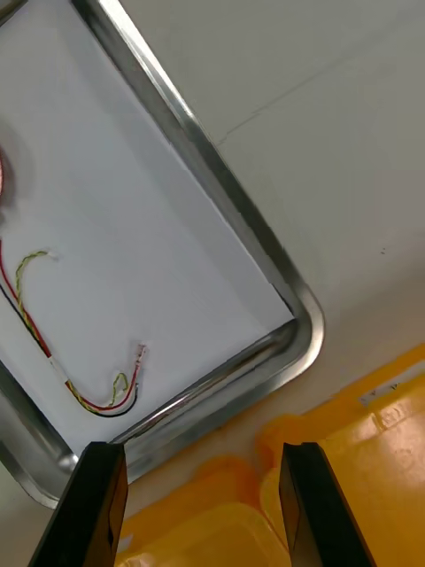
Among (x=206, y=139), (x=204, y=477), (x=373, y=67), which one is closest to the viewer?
(x=206, y=139)

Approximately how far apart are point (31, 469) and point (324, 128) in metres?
0.34

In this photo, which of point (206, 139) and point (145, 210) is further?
point (145, 210)

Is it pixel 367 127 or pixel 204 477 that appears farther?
pixel 204 477

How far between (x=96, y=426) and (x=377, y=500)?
24.3 centimetres

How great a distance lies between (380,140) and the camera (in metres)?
0.26

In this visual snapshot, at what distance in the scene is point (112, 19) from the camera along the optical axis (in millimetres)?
223

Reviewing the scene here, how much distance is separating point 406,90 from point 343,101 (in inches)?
1.85

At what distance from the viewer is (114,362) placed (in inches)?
10.94

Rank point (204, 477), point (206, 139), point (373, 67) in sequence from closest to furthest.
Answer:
point (206, 139)
point (373, 67)
point (204, 477)

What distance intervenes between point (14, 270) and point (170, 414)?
166 millimetres

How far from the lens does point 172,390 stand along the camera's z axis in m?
0.28

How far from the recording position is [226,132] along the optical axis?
0.26 m

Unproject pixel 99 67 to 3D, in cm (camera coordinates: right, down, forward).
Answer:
(-7.8, -15.9, 25.5)

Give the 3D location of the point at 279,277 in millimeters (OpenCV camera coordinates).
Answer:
(52, -4, 246)

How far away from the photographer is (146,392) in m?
0.28

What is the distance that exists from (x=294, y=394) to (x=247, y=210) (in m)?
0.15

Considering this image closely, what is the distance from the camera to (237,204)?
0.23 m

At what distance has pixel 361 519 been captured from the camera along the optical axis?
0.963 ft

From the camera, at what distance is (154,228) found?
267mm

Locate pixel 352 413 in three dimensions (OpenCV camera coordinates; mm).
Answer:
(100, 88, 234)

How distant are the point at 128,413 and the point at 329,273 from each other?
196mm
